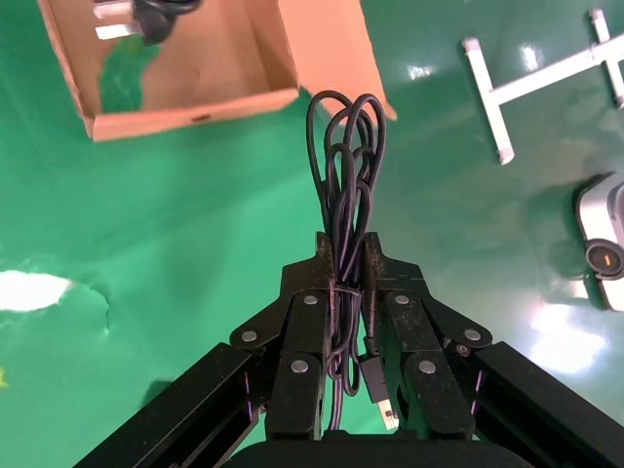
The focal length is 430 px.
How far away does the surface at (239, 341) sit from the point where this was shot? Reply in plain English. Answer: Its depth is about 3.9 inches.
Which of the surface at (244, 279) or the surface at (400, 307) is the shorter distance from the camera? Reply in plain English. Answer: The surface at (400, 307) is in front.
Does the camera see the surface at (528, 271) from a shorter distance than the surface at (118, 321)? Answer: no
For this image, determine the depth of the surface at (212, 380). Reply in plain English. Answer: The depth is 3.4 inches.
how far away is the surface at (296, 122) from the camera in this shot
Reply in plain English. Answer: Looks like 17.4 inches.
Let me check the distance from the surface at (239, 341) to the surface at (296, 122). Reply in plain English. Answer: About 14.6 inches.
